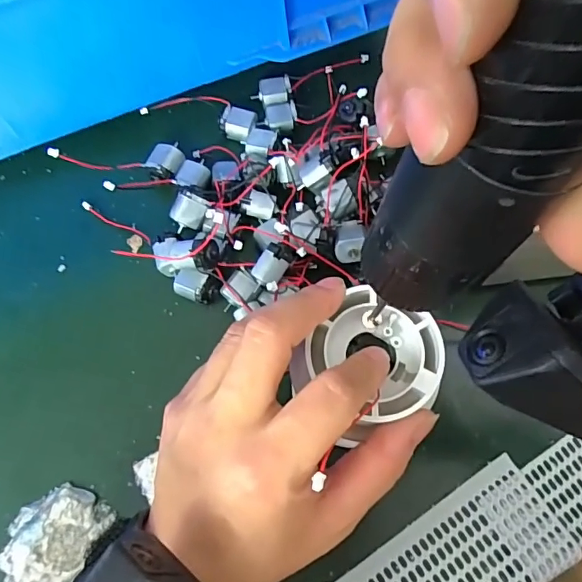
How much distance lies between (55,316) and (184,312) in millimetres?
75

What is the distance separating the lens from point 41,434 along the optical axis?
26.8 centimetres

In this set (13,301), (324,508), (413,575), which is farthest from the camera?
(13,301)

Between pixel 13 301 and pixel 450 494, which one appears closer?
pixel 450 494

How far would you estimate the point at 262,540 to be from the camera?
16.2 cm

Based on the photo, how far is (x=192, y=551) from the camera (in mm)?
176

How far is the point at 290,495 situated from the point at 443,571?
0.435 feet

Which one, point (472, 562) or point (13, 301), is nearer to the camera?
point (472, 562)

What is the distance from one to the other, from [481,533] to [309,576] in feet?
0.288

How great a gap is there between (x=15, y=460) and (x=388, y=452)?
0.670 ft

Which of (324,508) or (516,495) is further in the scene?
(516,495)

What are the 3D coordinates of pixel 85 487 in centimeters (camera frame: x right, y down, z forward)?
(-10.8, 10.3, 25.8)

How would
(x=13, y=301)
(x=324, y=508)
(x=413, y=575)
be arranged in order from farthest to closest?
(x=13, y=301), (x=413, y=575), (x=324, y=508)

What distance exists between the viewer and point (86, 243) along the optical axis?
298 millimetres

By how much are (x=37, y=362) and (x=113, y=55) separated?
17.7cm

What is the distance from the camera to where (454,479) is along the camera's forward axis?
0.836ft

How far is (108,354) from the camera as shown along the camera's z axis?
0.921ft

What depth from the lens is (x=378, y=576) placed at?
9.45 inches

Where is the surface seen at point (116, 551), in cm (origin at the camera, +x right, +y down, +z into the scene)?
(-5.0, 7.5, 14.1)

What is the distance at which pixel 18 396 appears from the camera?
0.274 m

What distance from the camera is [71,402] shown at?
0.897 ft

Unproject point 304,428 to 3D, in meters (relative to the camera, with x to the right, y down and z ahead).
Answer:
(0.004, 0.044, 0.157)

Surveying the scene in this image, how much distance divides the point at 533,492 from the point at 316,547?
0.136 m
